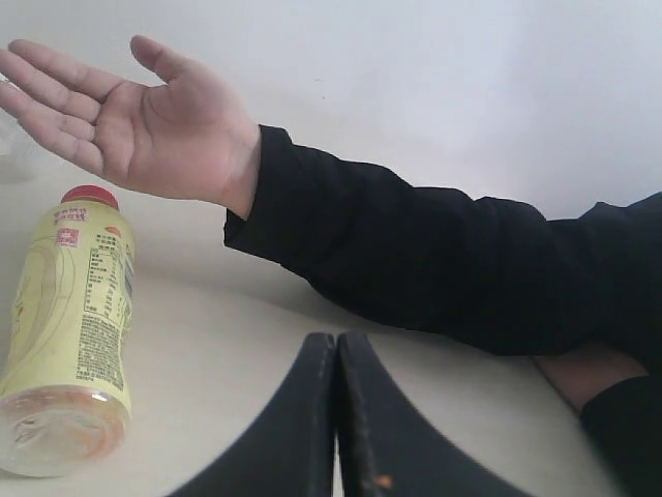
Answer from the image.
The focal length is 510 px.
The distance separating the bottle near (65, 403) from the fingertips is 0.168 metres.
In the tool frame, the up-or-down offset from the tool line to the black sleeve near (622, 419) is 0.201 metres down.
Projected onto the approach axis, the distance from the fingertips to the black sleeve near (622, 419) comes to 0.215 metres.
Measured from the fingertips, the red cap near (88, 192) is 0.294 metres away.
